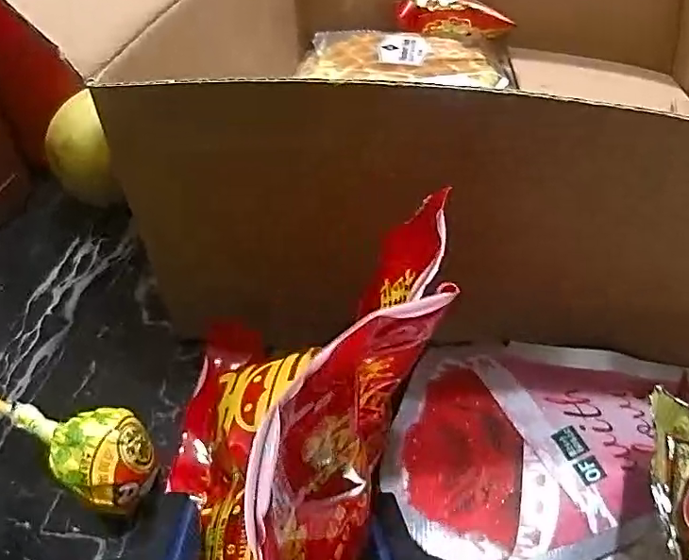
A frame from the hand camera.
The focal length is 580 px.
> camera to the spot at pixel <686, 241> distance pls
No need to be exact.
about 12 centimetres
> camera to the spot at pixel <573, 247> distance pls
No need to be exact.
about 12 centimetres
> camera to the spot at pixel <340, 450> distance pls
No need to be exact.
about 10 centimetres
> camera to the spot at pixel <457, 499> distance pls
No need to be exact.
about 12 centimetres
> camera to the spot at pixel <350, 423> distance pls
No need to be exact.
about 9 centimetres
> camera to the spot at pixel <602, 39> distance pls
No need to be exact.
about 30 centimetres
